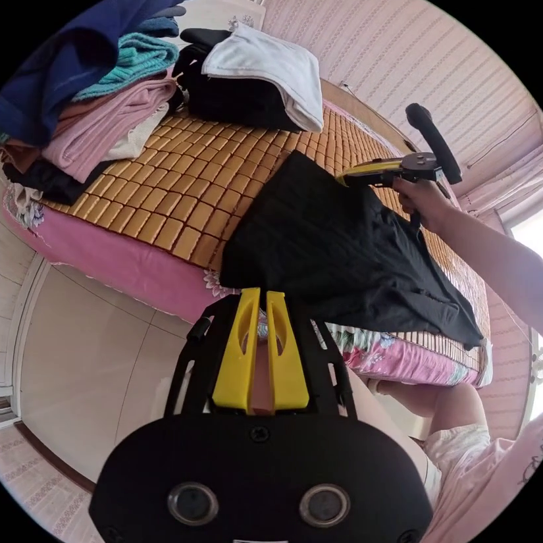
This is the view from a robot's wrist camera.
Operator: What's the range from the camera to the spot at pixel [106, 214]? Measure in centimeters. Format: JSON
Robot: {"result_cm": 19.0}
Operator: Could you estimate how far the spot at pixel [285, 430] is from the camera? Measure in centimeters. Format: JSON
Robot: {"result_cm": 4.3}
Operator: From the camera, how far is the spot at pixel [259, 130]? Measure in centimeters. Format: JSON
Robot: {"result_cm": 35.5}
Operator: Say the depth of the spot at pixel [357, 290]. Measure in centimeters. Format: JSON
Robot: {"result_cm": 25.5}
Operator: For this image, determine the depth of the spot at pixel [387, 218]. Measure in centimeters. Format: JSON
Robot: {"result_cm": 35.5}
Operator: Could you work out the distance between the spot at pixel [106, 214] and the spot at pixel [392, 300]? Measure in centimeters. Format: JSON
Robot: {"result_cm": 46.6}
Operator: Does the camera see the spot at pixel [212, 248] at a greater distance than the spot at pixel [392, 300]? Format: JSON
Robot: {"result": false}
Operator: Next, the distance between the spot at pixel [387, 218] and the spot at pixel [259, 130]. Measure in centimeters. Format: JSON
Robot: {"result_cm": 34.2}
